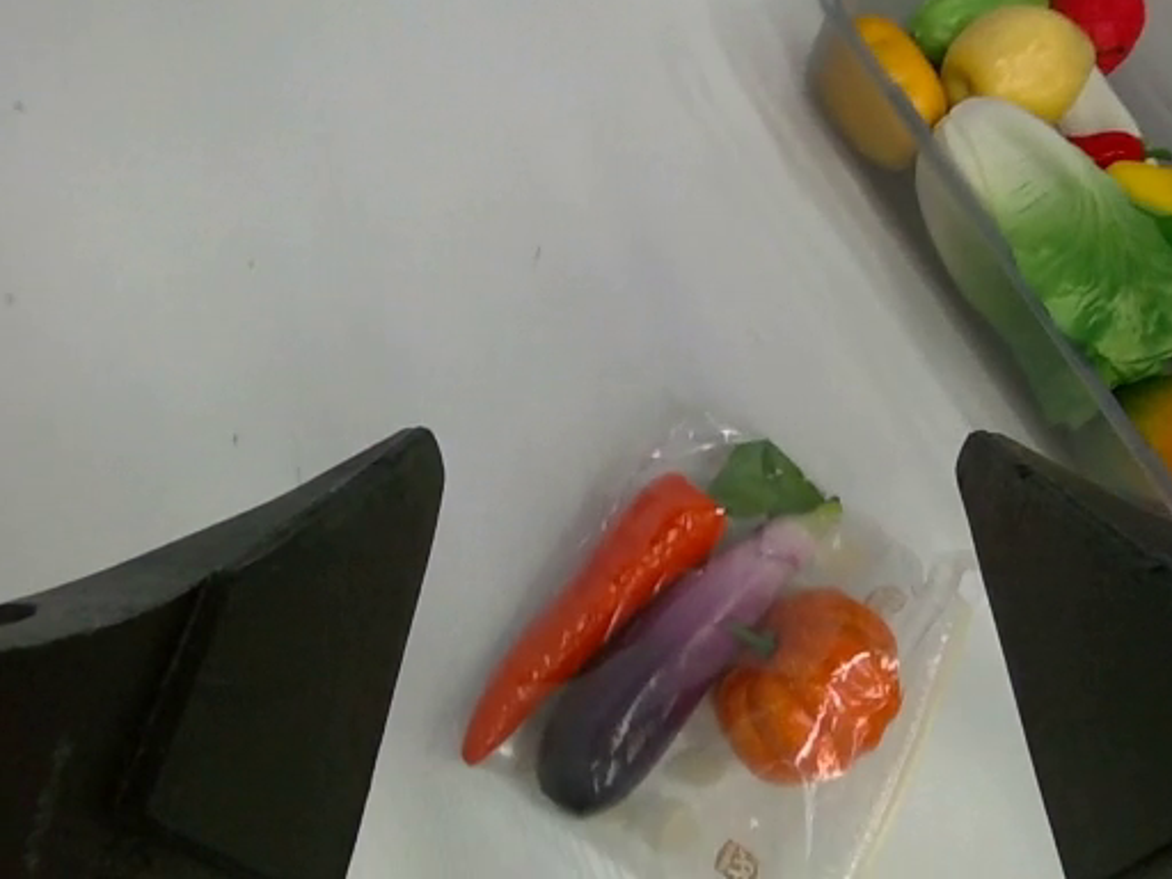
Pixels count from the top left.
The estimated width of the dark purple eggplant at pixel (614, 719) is 3.9 cm.
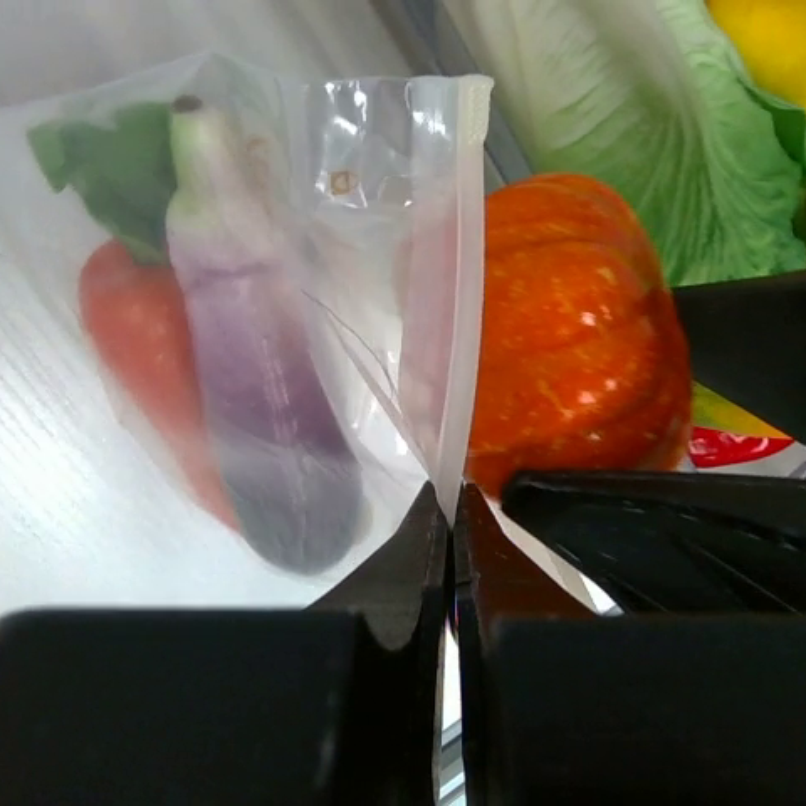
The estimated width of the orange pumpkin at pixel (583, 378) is 4.5 cm.
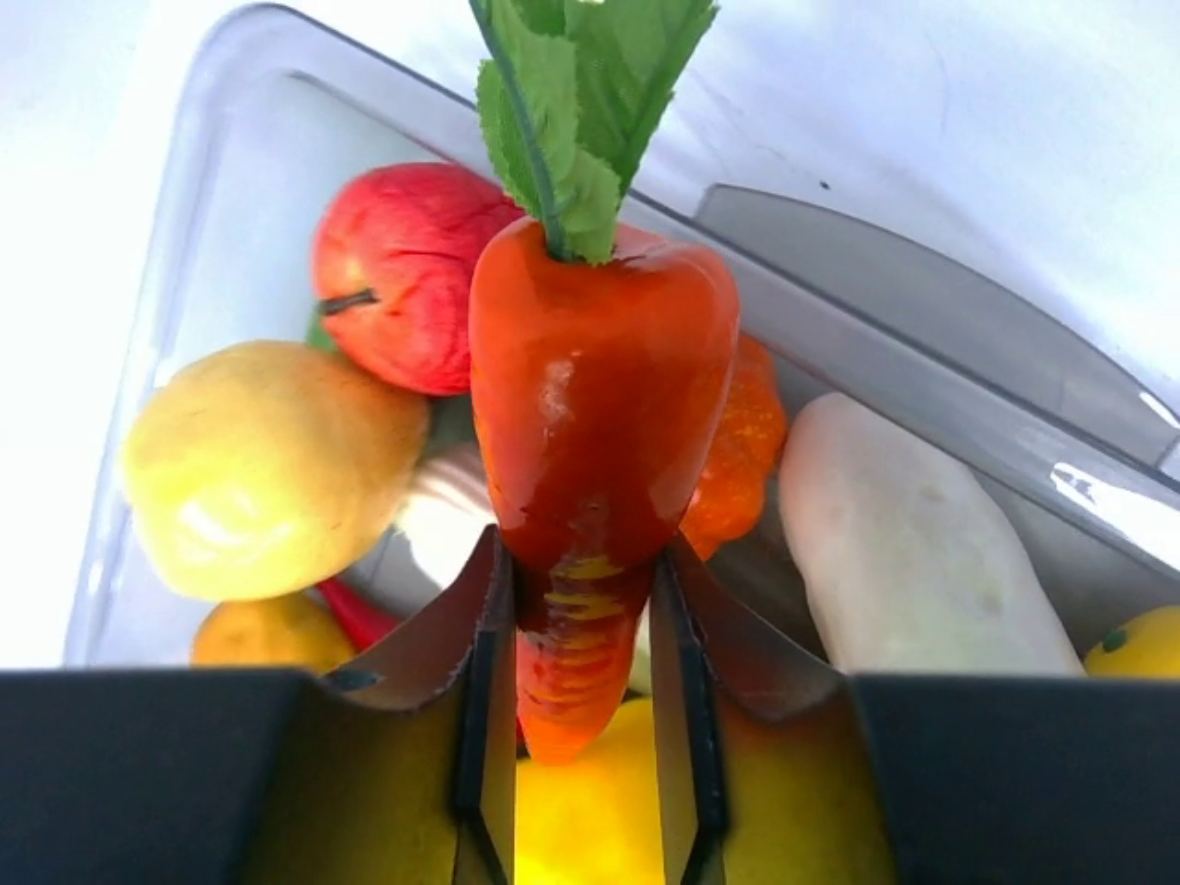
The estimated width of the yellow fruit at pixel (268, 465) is 7.3 cm.
